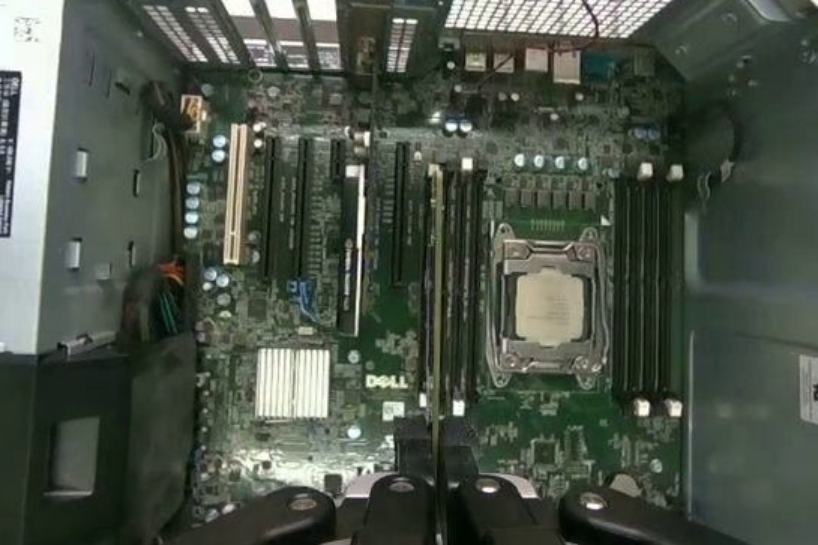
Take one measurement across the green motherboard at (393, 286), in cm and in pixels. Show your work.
Physical size ≈ 26.7 cm
Edges: (200, 293), (621, 279)
Size in pixels = √((621 − 200)² + (293 − 279)²) = 421 px
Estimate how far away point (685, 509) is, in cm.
37.4
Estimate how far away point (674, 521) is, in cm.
10.1
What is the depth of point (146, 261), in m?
0.329
